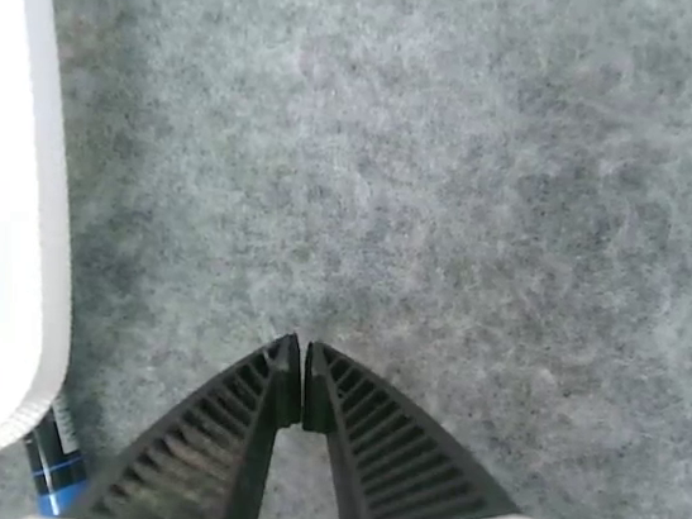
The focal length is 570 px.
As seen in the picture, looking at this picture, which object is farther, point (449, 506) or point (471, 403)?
point (471, 403)

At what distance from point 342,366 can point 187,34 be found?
9.1 cm

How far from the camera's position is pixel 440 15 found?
0.147m

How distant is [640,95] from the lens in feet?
0.484

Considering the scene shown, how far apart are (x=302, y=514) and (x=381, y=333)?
0.049 metres

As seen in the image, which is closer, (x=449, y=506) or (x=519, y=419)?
(x=449, y=506)

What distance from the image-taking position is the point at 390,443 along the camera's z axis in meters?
0.097

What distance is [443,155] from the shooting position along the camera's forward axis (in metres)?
0.143

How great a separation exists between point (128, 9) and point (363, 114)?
65mm

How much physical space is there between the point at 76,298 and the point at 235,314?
40 millimetres

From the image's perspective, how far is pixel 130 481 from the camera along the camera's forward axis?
87 millimetres

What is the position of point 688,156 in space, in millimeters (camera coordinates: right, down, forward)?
(88, -26, 147)

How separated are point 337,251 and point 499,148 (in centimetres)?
4.8

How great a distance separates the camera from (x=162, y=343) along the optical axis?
13.7 cm

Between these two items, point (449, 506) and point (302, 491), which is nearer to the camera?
point (449, 506)

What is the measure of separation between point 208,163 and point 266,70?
0.093 feet

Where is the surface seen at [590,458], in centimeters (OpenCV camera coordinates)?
(5.9, 4.8, 13.8)

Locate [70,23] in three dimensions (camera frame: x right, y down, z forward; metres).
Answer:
(-0.069, -0.059, 0.144)

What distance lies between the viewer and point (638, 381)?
0.465 feet

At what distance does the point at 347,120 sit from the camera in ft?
0.471

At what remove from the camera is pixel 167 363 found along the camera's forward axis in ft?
0.460
